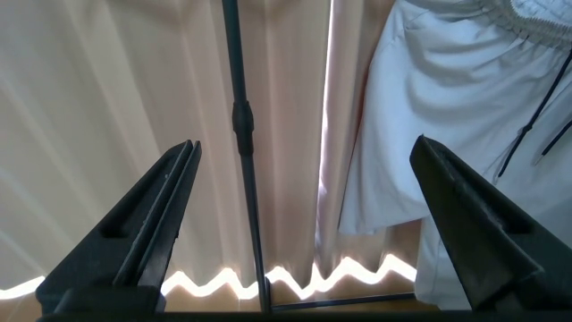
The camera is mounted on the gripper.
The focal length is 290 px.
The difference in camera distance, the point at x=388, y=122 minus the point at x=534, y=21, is 22.7 cm.
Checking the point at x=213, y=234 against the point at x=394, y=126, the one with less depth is the point at x=394, y=126.
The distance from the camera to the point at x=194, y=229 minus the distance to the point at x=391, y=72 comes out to 38.0 cm.
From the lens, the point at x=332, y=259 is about 105.9 cm away.
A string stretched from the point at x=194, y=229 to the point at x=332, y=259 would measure 49.8 cm.
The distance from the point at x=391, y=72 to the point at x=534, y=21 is 22.6 cm.
